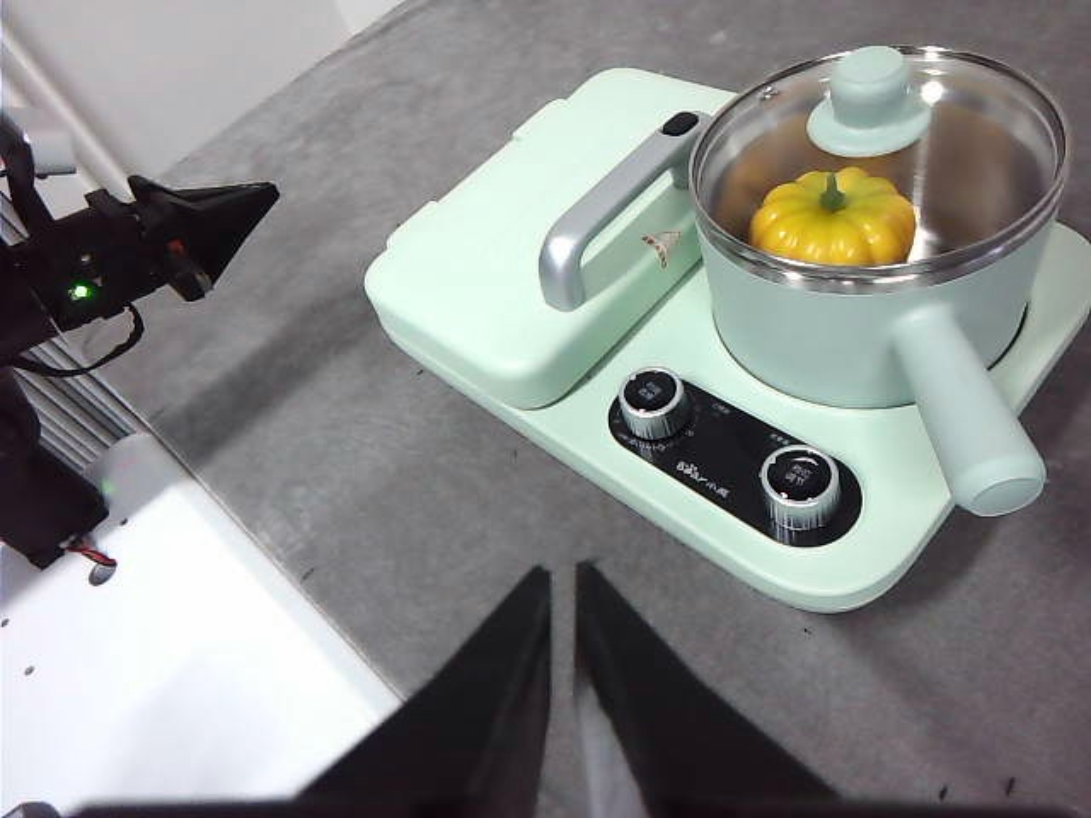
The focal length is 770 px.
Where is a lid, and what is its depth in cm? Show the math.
Pixel: (945, 123)
Edge pixels: (878, 46), (878, 290)
Size in pixels = 290 − 46 = 244 px
Actual size ≈ 10.4 cm
Depth = focal length × actual size ÷ size in pixels = 770 × 10.4 ÷ 244 = 32.8 cm
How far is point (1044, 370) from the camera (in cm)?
36.1
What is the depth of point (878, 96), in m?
0.315
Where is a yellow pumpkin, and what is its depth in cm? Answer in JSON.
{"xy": [846, 217], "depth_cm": 37.9}
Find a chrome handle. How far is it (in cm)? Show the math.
Pixel: (665, 152)
Edge pixels: (543, 292), (701, 114)
Size in pixels = √((701 − 543)² + (292 − 114)²) = 238 px
Actual size ≈ 13.3 cm
Depth = focal length × actual size ÷ size in pixels = 770 × 13.3 ÷ 238 = 43.0 cm
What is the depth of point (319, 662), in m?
0.424
